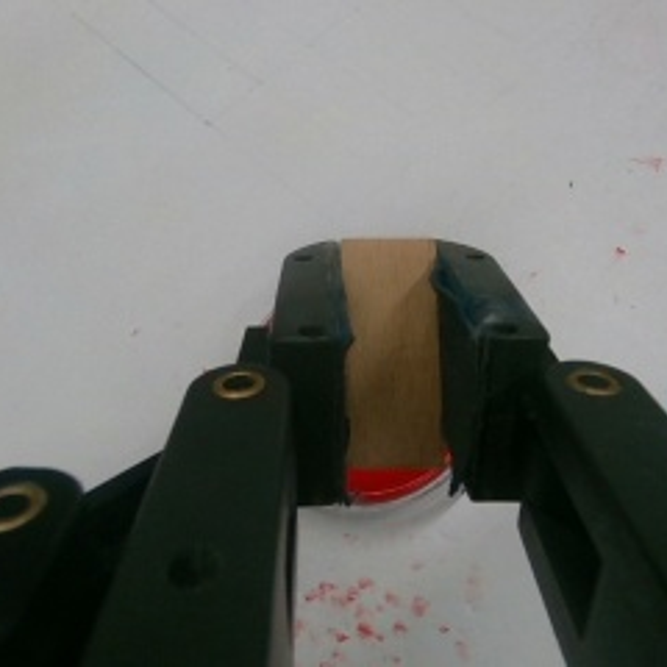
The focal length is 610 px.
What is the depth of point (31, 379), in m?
0.215
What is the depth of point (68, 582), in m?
0.058
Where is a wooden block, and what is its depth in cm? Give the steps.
Position in the image: (390, 362)
Endpoints: (389, 239), (396, 466)
Apparent size = sqrt((396 - 389)^2 + (466 - 239)^2) = 227 px
Real size ≈ 3.9 cm
Distance = focal length * real size / apparent size = 610 * 3.9 / 227 = 10.5 cm
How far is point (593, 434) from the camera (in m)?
0.069
